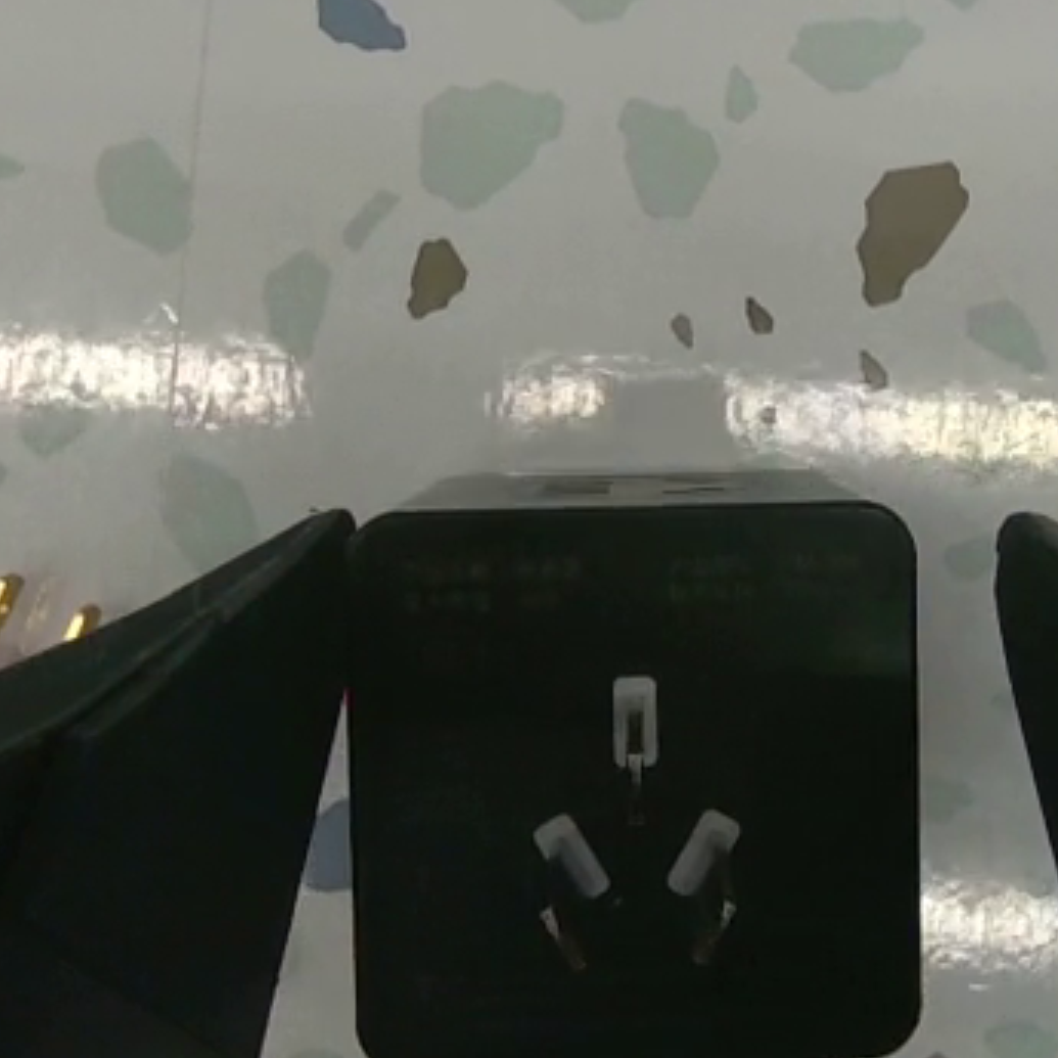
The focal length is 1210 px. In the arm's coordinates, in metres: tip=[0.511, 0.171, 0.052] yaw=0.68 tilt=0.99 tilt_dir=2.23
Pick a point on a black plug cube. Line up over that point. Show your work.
Black plug cube: pixel (633, 716)
Going straight down, the gripper lands at: (675, 543)
Error right in the picture ≈ -0.004 m
Error up in the picture ≈ -0.018 m
Picture right, in the arm's axes = (cos(yaw), sin(yaw)) = (cos(0.68), sin(0.68)) = (0.778, 0.629)
Picture up, in the arm's axes = (-sin(yaw), cos(yaw)) = (-0.629, 0.778)
Move = error right × picture right + error up × picture up = -0.004 × (0.778, 0.629) + (-0.018) × (-0.629, 0.778) = (0.008, -0.017) m
Target = tip + move = (0.511, 0.171) + (0.008, -0.017) = (0.519, 0.154) m
Length of the move = √(0.008² + (-0.017)²) = 0.019 m
Lined up to begin with (within 0.02 m)? 0.019 < 0.02, so yes
